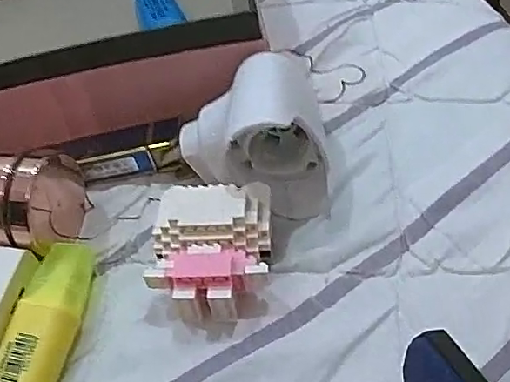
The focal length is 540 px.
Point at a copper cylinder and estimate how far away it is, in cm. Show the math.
Pixel: (29, 201)
Edge pixels: (10, 156), (10, 244)
Size in pixels = 244 - 156 = 88 px
Actual size: about 3.6 cm
Depth = focal length * actual size / size in pixels = 540 * 3.6 / 88 = 22.1 cm
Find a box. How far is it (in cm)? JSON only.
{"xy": [10, 40], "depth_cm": 37.0}
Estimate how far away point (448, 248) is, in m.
0.180
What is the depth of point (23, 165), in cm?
20.9
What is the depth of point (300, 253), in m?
0.196
